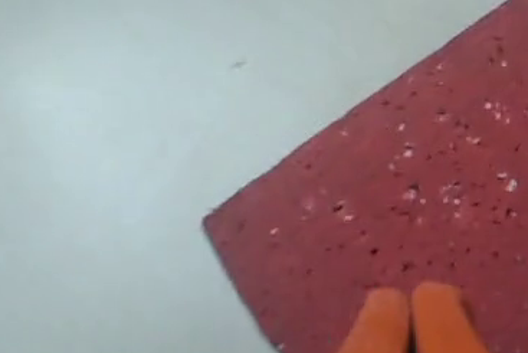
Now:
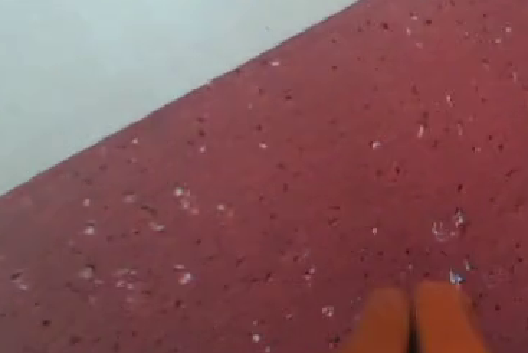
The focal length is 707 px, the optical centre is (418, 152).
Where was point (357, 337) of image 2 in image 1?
on the gripper
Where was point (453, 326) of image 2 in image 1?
on the gripper
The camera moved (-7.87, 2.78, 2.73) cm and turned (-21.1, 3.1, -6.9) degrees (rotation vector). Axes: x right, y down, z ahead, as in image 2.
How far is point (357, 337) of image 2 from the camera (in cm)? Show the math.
In image 1: it moves with the camera, so can't triangulate
Depth by eye ~ 9.4 cm
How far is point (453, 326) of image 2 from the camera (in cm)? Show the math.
In image 1: it moves with the camera, so can't triangulate
Depth by eye ~ 10.0 cm
